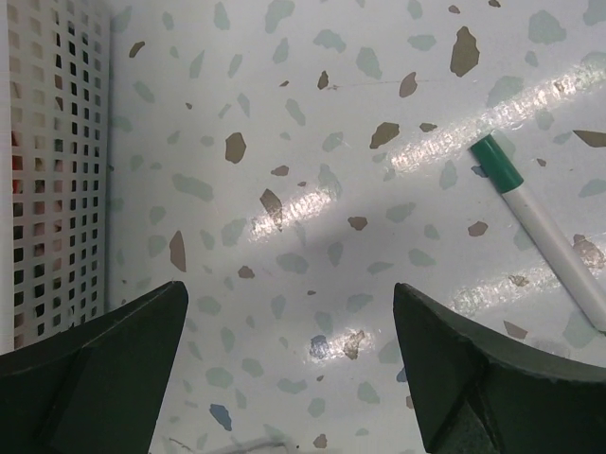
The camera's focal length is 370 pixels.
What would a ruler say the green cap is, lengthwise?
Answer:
About 30 millimetres.
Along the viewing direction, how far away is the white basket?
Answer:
About 184 millimetres.
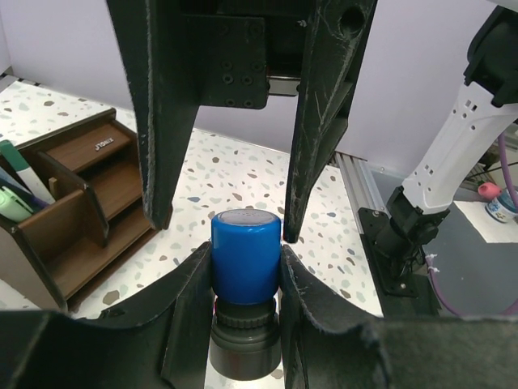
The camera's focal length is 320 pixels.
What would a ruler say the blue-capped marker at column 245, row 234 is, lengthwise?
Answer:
About 37 millimetres.
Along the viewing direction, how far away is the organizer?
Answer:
About 353 millimetres.
